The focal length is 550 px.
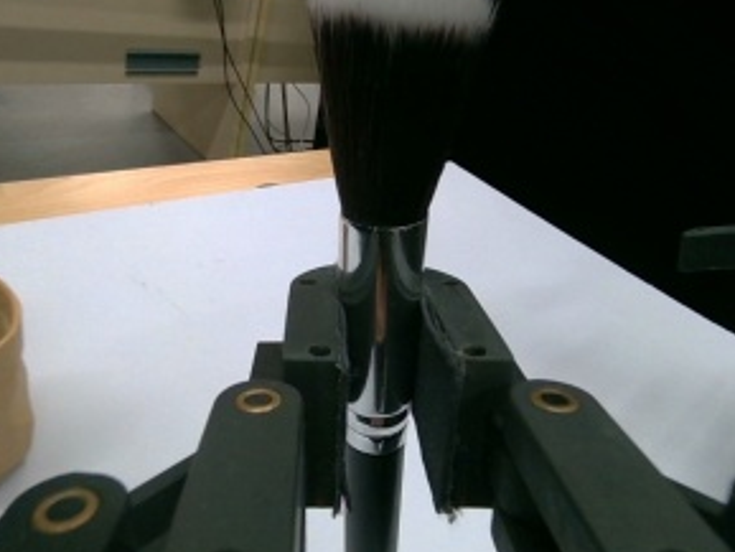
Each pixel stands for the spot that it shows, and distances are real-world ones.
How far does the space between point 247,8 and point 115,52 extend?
39.2cm

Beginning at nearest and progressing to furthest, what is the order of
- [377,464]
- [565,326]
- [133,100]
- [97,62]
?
[377,464] → [565,326] → [97,62] → [133,100]

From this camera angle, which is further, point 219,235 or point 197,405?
point 219,235

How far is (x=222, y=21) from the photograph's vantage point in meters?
1.507

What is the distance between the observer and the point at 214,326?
1.140 feet

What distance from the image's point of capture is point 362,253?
8.2cm

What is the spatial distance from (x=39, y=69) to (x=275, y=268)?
4.005ft

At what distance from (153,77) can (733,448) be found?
1.519 metres

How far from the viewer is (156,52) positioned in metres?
1.435

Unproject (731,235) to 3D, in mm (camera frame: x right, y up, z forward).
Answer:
(203, 23, 327)

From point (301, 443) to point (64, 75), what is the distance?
154.6 cm

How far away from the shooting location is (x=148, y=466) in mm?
255

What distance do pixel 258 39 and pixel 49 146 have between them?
74.2 cm

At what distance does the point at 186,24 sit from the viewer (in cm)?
144.3

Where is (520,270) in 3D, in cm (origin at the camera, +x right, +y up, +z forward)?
(13.9, 0.4, 52.3)

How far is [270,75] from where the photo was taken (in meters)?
1.718

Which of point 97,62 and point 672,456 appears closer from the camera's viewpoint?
point 672,456

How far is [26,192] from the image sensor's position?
0.442 metres

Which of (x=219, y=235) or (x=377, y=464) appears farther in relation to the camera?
(x=219, y=235)

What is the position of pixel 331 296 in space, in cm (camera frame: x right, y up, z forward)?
(-0.6, -0.3, 9.2)

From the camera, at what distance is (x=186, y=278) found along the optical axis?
1.242 ft

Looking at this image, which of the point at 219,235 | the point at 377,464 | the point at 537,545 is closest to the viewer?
the point at 537,545

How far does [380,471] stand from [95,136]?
200.5 cm
